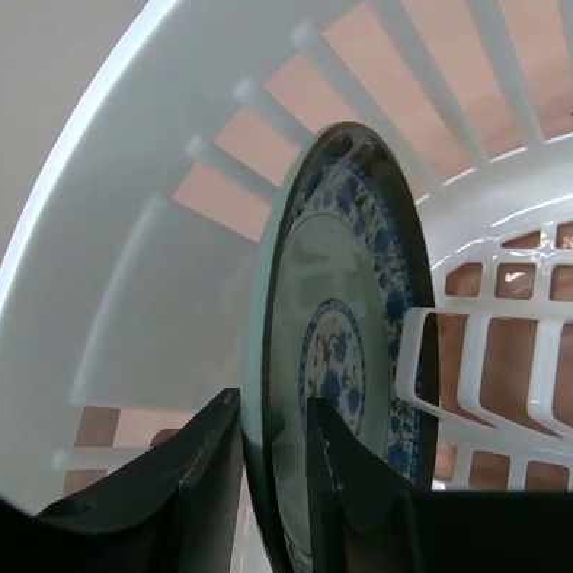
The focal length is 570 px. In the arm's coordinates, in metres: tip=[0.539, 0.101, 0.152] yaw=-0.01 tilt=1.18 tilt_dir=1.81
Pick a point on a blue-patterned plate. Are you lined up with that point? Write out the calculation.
Blue-patterned plate: at (342, 268)
Going straight down, the gripper lands at: (275, 407)
Offset right in the image ~ 0.004 m
Offset up in the image ~ 0.049 m
Image right, in the arm's axes = (cos(yaw), sin(yaw)) = (cos(-0.01), sin(-0.01)) = (1.000, -0.010)
Image up, in the arm's axes = (-sin(yaw), cos(yaw)) = (0.010, 1.000)
Move = offset right * image right + offset up * image up = 0.004 * (1.000, -0.010) + 0.049 * (0.010, 1.000) = (0.004, 0.049) m
New position = tip + move = (0.539, 0.101) + (0.004, 0.049) = (0.543, 0.150) m
Length of the move = sqrt(0.004**2 + 0.049**2) = 0.049 m
Lined up (within 0.02 m)? 0.049 >= 0.02, so no
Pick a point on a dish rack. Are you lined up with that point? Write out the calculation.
Dish rack: at (572, 130)
Going straight down, the gripper lands at: (275, 407)
Offset right in the image ~ 0.073 m
Offset up in the image ~ 0.107 m
Image right, in the arm's axes = (cos(yaw), sin(yaw)) = (cos(-0.01), sin(-0.01)) = (1.000, -0.010)
Image up, in the arm's axes = (-sin(yaw), cos(yaw)) = (0.010, 1.000)
Move = offset right * image right + offset up * image up = 0.073 * (1.000, -0.010) + 0.107 * (0.010, 1.000) = (0.074, 0.106) m
New position = tip + move = (0.539, 0.101) + (0.074, 0.106) = (0.613, 0.207) m
Length of the move = sqrt(0.074**2 + 0.106**2) = 0.129 m
Lined up (within 0.02 m)? 0.129 >= 0.02, so no
